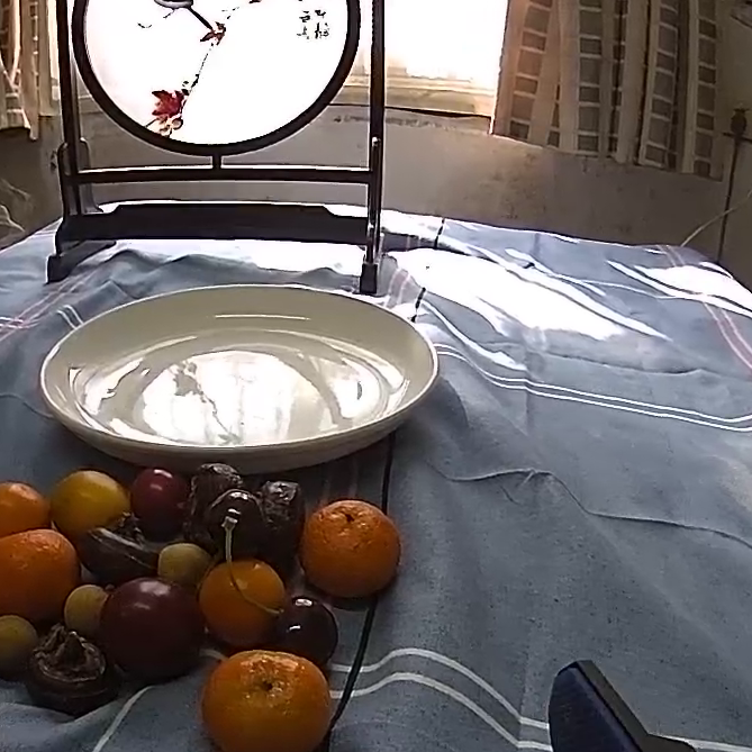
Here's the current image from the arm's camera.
Query: If the dark round fruit at (148,635) and the orange at (268,706) traded places, would the orange at (268,706) then be on the right or left of the dark round fruit at (148,635) in the photo?
Result: Left.
Query: Drawing a vertical divider line midway between the orange at (268,706) and the dark round fruit at (148,635), which side of it is the orange at (268,706) on, right or left?
Result: Right.
Query: Suppose the white plate at (255,377) and a cup placed at the exact middle of the image trade positions. Which way does the cup travel, left or right?
Result: Left.
